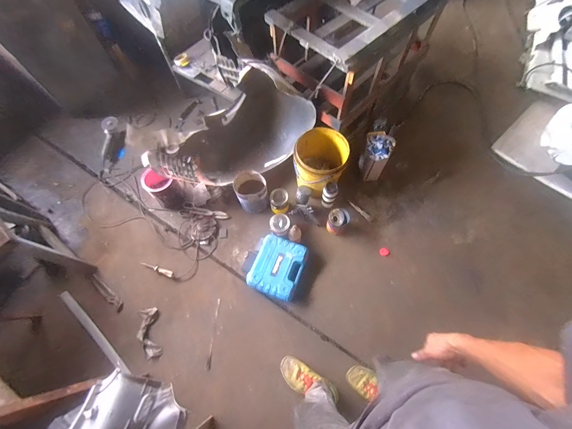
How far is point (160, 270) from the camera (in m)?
1.289
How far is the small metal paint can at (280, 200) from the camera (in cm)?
141.3
